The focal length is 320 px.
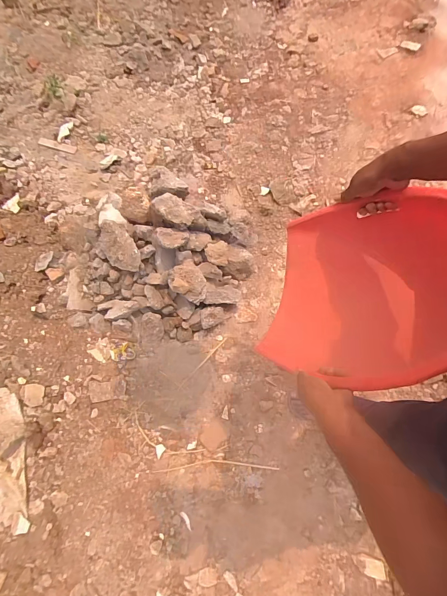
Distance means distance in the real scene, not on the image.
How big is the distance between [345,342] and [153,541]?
105.9 cm

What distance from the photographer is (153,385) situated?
1348 mm

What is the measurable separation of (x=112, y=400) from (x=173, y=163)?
1227 mm

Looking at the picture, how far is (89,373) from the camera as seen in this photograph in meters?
1.36

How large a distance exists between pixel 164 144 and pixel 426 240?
4.940 ft

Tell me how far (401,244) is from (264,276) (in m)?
0.82

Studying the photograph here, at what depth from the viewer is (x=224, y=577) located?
1.13 meters

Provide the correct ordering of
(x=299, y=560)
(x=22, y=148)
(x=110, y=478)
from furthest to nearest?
(x=22, y=148) > (x=110, y=478) > (x=299, y=560)

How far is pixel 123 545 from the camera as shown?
119.3cm

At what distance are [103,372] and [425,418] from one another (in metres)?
1.16

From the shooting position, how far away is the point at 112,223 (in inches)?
24.04

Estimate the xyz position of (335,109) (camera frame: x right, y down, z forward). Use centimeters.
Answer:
(64.0, -107.4, 183.8)

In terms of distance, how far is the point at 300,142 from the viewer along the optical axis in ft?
5.75

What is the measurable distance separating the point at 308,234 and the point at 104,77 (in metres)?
1.81

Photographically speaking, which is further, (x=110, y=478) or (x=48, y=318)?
(x=48, y=318)

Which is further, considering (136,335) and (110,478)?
(110,478)

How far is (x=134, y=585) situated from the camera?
114.6 centimetres

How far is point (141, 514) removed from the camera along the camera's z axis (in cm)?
121.9

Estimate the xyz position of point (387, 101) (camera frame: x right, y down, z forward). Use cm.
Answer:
(92.1, -110.4, 181.8)

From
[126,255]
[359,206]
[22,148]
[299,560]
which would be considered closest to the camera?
[126,255]

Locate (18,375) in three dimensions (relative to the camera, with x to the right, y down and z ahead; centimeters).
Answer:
(-86.2, 32.7, 136.1)

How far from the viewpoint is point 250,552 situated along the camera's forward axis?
1.13 meters
